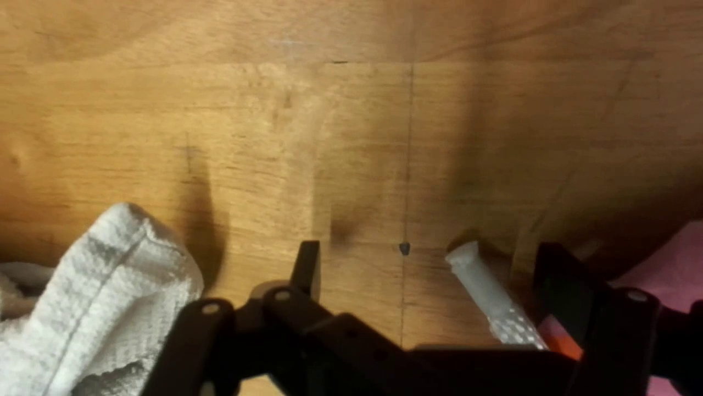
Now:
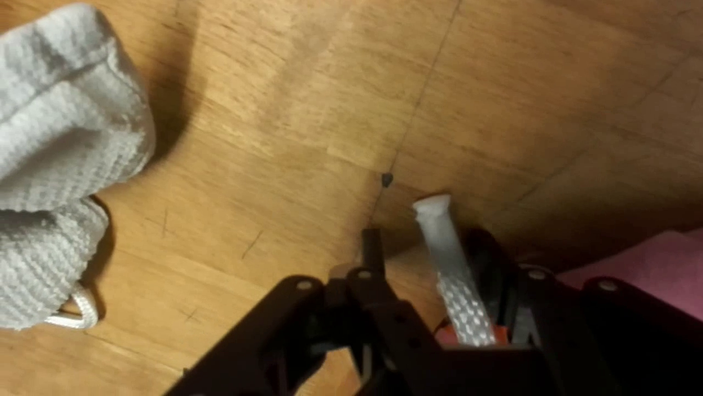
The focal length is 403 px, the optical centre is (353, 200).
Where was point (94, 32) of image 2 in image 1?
[131, 220]
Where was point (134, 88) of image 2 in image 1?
[173, 247]
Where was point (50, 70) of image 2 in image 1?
[107, 262]
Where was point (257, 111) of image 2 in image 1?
[276, 225]
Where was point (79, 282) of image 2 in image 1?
out of view
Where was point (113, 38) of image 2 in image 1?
[147, 218]
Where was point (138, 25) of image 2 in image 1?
[163, 188]
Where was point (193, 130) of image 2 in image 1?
[230, 256]
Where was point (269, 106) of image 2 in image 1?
[284, 218]
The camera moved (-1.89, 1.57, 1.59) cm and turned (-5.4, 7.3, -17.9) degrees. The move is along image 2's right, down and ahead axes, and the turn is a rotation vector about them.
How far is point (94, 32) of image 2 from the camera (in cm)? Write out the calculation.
In image 1: (131, 220)
Lens distortion: small
Without the rotation = (131, 220) rotated by (5.4, -7.3, 17.9) degrees = (68, 98)
Parallax in y = 98 − 32 = 66 px
Pixels from centre = 98 − 200 = -102 px
Depth = (focal length × move down − pixels from centre × move ahead) ÷ parallax = (403 × 1.57 − (-102) × 1.59) ÷ 66 = (632.71 − (-162.18)) ÷ 66 = 794.89 ÷ 66 = 12.0 cm
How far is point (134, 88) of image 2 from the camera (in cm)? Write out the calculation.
In image 1: (173, 247)
Lens distortion: small
Without the rotation = (173, 247) rotated by (5.4, -7.3, 17.9) degrees = (108, 141)
Parallax in y = 141 − 88 = 53 px
Pixels from centre = 141 − 200 = -59 px
Depth = (focal length × move down − pixels from centre × move ahead) ÷ parallax = (403 × 1.57 − (-59) × 1.59) ÷ 53 = (632.71 − (-93.81)) ÷ 53 = 726.52 ÷ 53 = 13.7 cm
